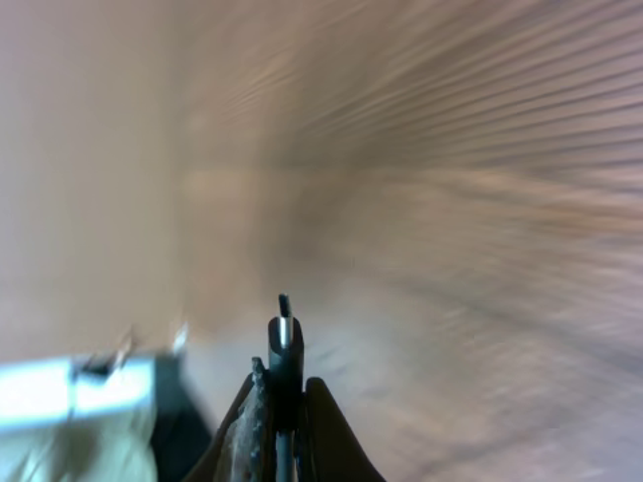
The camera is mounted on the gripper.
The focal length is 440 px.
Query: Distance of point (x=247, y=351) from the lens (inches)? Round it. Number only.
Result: 22
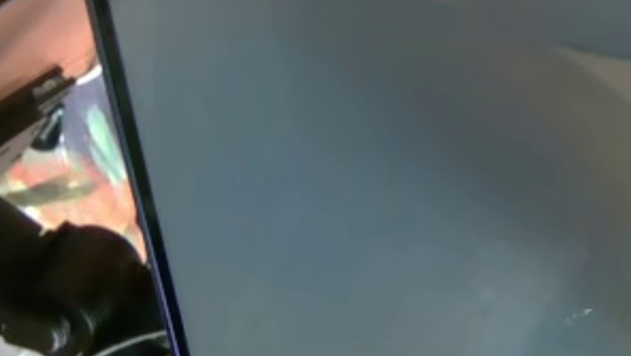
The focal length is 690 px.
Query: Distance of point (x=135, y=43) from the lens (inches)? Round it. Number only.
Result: 3
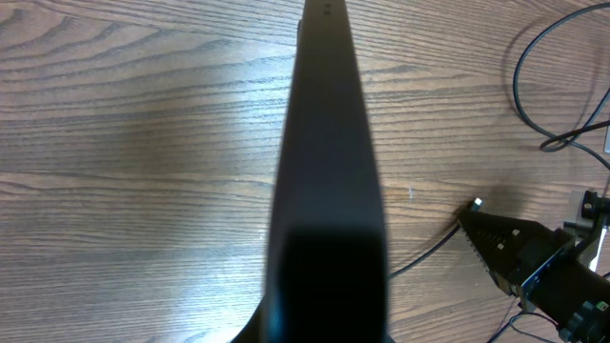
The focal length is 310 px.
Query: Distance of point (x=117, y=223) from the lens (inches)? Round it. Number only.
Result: 11
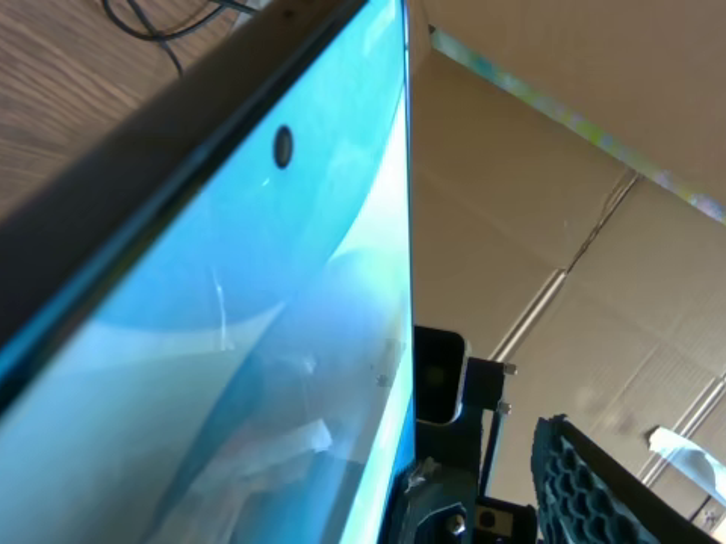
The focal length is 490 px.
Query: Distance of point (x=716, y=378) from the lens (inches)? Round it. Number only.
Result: 31
